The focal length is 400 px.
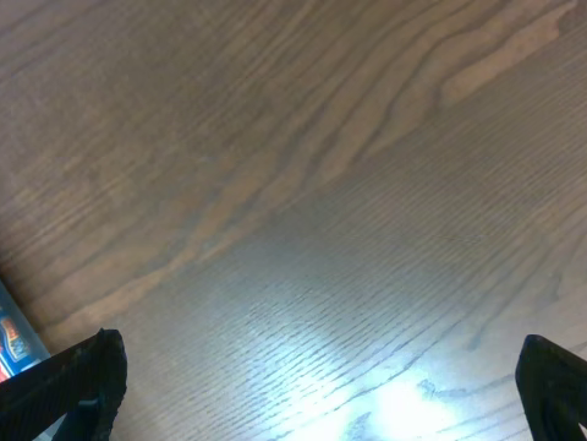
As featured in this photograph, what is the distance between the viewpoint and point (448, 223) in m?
0.30

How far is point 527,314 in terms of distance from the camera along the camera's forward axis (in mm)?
306

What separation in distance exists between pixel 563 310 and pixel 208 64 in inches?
13.24

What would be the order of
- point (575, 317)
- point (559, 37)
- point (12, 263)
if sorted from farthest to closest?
point (12, 263)
point (575, 317)
point (559, 37)

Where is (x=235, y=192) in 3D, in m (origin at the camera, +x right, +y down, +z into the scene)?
(-0.044, -0.021, 0.307)

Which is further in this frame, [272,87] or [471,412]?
[471,412]

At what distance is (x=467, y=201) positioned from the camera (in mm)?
297

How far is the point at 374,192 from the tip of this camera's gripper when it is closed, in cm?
22.0

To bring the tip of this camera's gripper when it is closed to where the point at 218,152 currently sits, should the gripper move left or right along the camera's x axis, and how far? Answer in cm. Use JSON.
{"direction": "left", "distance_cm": 6.2}

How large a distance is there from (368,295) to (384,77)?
0.548ft

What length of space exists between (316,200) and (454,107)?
0.12 meters

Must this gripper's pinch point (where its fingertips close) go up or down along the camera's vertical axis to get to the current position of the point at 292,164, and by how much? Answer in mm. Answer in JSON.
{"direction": "up", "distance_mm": 77}

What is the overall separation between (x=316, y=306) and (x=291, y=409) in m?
0.09

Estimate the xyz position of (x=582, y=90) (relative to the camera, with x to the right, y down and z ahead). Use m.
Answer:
(0.216, -0.097, 0.279)

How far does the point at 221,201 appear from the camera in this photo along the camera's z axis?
0.31 m

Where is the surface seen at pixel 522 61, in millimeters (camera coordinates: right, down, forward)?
(169, -117, 279)

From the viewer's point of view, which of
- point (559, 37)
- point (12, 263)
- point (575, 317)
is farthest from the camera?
point (12, 263)

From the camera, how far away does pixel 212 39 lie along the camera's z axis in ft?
0.96

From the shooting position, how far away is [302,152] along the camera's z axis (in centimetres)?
30.0

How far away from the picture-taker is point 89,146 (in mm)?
309

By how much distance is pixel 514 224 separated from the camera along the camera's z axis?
297mm

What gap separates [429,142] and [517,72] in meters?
0.08

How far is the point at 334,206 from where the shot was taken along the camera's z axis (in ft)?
1.00

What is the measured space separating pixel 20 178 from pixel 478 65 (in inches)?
14.04

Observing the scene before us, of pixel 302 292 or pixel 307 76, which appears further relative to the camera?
pixel 302 292

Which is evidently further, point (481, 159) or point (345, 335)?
point (345, 335)

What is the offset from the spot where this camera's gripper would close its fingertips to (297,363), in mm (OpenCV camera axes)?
(-2, 82, 230)
